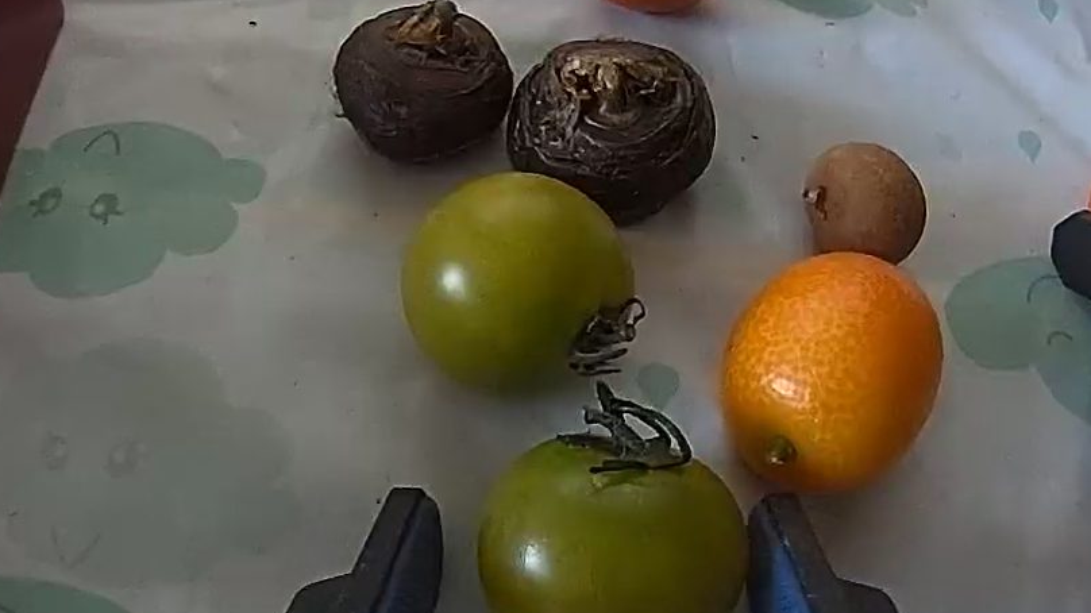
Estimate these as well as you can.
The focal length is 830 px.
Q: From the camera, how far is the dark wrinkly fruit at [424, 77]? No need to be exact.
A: 15 centimeters
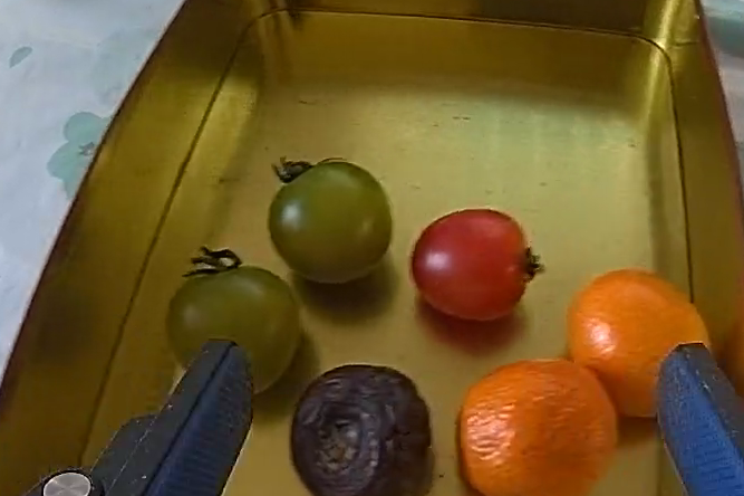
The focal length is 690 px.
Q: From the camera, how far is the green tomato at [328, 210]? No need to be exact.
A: 19 centimeters
